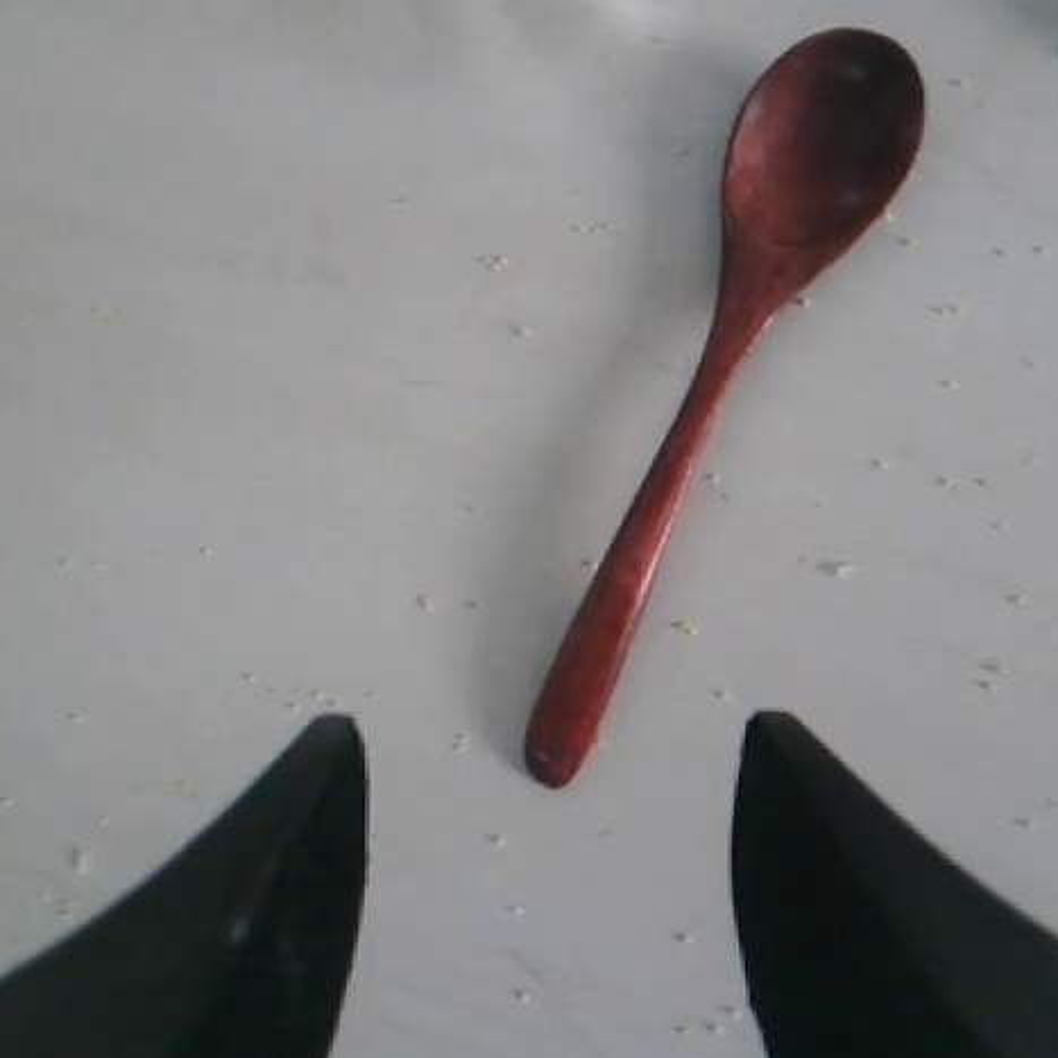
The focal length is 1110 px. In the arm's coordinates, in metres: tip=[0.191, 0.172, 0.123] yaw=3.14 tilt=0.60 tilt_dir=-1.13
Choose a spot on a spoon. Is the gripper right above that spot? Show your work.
Spoon: at (825, 130)
Going straight down, the gripper lands at: (709, 747)
Offset right in the image: about 0.029 m
Offset up in the image: about 0.141 m
Image right, in the arm's axes = (cos(yaw), sin(yaw)) = (cos(3.14), sin(3.14)) = (-1.000, 0.002)
Image up, in the arm's axes = (-sin(yaw), cos(yaw)) = (-0.002, -1.000)
Move = offset right * image right + offset up * image up = 0.029 * (-1.000, 0.002) + 0.141 * (-0.002, -1.000) = (-0.029, -0.141) m
Target = tip + move = (0.191, 0.172) + (-0.029, -0.141) = (0.162, 0.031) m
Length of the move = sqrt((-0.029)^2 + (-0.141)^2) = 0.144 m
Lined up (within 0.02 m)? 0.144 >= 0.02, so no
